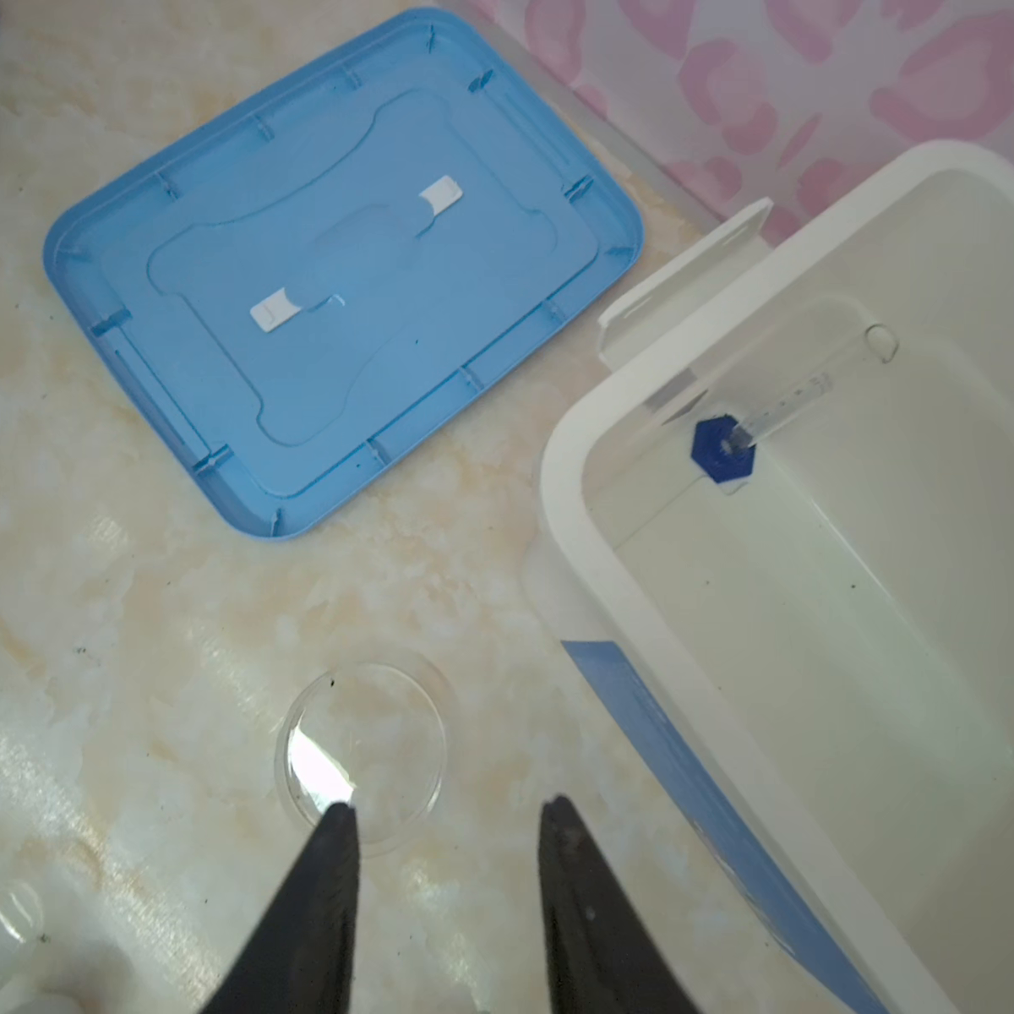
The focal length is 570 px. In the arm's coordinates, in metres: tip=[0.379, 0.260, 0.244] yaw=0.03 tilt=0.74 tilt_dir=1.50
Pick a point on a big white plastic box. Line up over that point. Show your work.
Big white plastic box: pixel (569, 518)
Going straight down, the gripper lands at: (403, 722)
Offset right in the picture ≈ 0.045 m
Offset up in the picture ≈ 0.067 m
Picture right, in the arm's axes = (cos(yaw), sin(yaw)) = (cos(0.03), sin(0.03)) = (1.000, 0.030)
Picture up, in the arm's axes = (-sin(yaw), cos(yaw)) = (-0.030, 1.000)
Move = offset right · picture right + offset up · picture up = 0.045 · (1.000, 0.030) + 0.067 · (-0.030, 1.000) = (0.043, 0.068) m
Goal = tip + move = (0.379, 0.260) + (0.043, 0.068) = (0.422, 0.328) m
Length of the move = √(0.043² + 0.068²) = 0.080 m
Already lined up (within 0.02 m)? 0.080 ≥ 0.02, so no
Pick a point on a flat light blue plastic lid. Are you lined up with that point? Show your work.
Flat light blue plastic lid: pixel (341, 290)
Going straight down, the gripper lands at: (403, 722)
Offset right in the picture ≈ -0.044 m
Offset up in the picture ≈ 0.249 m
Picture right, in the arm's axes = (cos(yaw), sin(yaw)) = (cos(0.03), sin(0.03)) = (1.000, 0.030)
Picture up, in the arm's axes = (-sin(yaw), cos(yaw)) = (-0.030, 1.000)
Move = offset right · picture right + offset up · picture up = -0.044 · (1.000, 0.030) + 0.249 · (-0.030, 1.000) = (-0.051, 0.248) m
Goal = tip + move = (0.379, 0.260) + (-0.051, 0.248) = (0.328, 0.508) m
Length of the move = √((-0.051)² + 0.248²) = 0.253 m
Lined up (within 0.02 m)? 0.253 ≥ 0.02, so no
